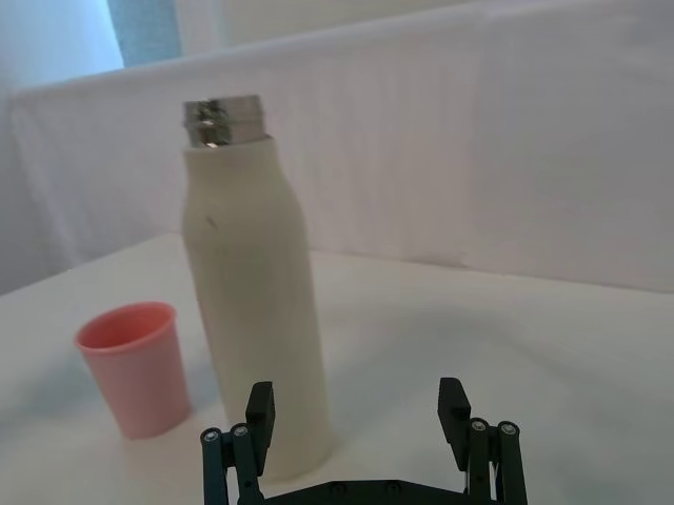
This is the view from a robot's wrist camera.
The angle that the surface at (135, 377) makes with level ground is 83 degrees.
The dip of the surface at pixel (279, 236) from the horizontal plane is 85 degrees.
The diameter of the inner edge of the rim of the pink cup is 0.06 m.
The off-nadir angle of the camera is 70 degrees.
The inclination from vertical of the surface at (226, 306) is 2 degrees.
